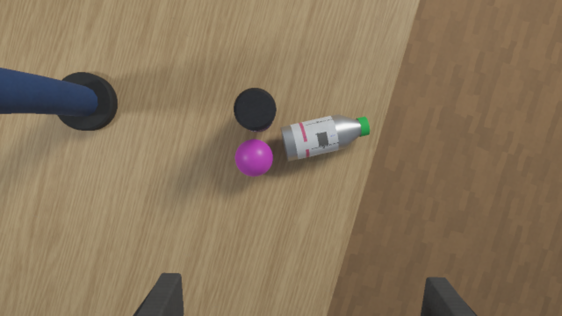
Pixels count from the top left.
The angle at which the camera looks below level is 86°.
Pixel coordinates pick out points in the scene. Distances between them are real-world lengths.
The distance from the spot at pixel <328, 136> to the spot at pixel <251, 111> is 13.9 centimeters.
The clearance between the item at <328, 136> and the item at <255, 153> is 2.2 centimeters.
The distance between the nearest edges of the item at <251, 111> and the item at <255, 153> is 1.1 centimeters.
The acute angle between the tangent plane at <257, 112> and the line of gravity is 90°.
